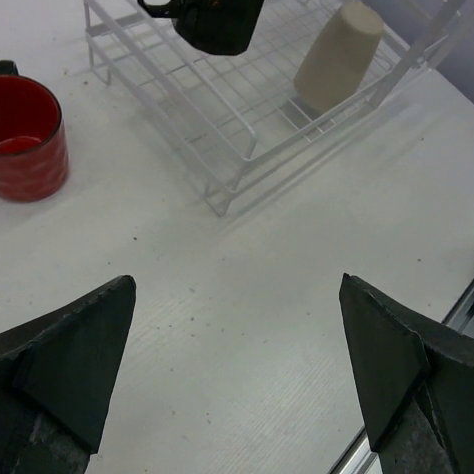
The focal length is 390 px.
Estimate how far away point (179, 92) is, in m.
0.364
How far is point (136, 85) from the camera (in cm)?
44.8
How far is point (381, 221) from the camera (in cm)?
50.2
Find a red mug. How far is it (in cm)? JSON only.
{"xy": [1, 116], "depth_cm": 36.8}
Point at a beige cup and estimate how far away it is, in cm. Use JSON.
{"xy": [332, 71], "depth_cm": 44.5}
